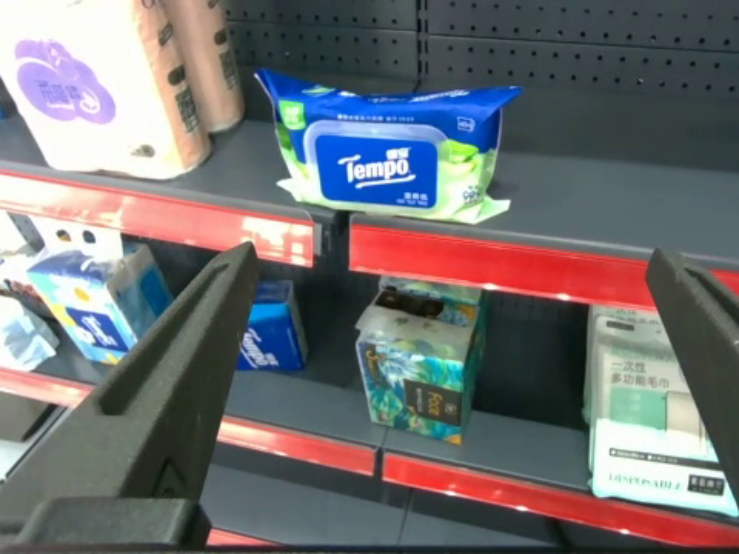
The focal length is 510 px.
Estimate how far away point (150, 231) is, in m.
0.47
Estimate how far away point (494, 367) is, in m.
0.81
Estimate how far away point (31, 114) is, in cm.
45.7
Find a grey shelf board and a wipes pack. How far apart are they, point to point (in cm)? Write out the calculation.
Grey shelf board: at (715, 179), depth ≈ 46.0 cm
Wipes pack: at (390, 154), depth ≈ 38.2 cm
Gap across the image ≈ 29.3 cm
Depth gap = 46.0 − 38.2 = 7.8 cm
Total distance = √(gap across the image² + depth gap²) = √(29.3² + 7.8²) = 30.3 cm
